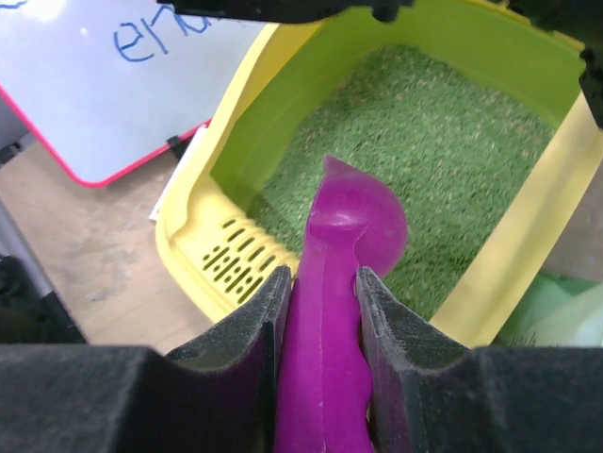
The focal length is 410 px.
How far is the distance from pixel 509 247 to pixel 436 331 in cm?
17.8

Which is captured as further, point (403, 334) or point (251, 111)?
point (251, 111)

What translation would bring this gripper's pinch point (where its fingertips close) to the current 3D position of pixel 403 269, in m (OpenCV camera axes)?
(0.082, 0.020, 0.207)

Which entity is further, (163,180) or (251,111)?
(163,180)

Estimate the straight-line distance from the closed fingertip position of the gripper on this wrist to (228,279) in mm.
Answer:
173

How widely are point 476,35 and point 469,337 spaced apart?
0.963ft

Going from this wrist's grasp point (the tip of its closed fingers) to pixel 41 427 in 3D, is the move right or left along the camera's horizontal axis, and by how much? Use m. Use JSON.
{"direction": "left", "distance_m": 0.028}

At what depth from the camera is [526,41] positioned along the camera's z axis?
0.35 metres

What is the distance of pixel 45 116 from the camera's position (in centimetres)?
42.1

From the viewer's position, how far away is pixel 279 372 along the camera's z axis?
95 millimetres

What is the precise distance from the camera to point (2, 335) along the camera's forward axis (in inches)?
14.35

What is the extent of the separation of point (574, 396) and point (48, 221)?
55.0 cm

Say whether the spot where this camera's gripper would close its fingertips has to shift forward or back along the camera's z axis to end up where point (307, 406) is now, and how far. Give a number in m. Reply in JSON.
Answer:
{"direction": "back", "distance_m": 0.061}

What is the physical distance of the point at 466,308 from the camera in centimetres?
24.2

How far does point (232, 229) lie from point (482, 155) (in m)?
0.25

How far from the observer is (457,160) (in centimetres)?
38.8

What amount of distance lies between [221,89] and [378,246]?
0.33 metres

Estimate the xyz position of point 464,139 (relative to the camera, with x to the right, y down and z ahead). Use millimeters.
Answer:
(163, -87, 398)

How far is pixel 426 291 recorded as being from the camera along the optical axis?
0.35 m

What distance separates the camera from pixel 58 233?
0.47 metres

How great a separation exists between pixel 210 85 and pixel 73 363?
17.36 inches

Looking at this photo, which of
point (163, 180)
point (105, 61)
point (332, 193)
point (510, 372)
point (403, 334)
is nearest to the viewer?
point (510, 372)

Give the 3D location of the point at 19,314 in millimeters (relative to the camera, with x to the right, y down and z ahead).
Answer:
(-264, 83, 397)

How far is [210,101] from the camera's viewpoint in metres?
0.44

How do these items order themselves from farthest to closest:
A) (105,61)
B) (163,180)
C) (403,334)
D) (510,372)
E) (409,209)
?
1. (163,180)
2. (105,61)
3. (409,209)
4. (403,334)
5. (510,372)

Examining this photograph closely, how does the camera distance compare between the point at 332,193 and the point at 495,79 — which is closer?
the point at 332,193

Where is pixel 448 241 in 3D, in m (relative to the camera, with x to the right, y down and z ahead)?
(0.133, 0.013, 0.360)
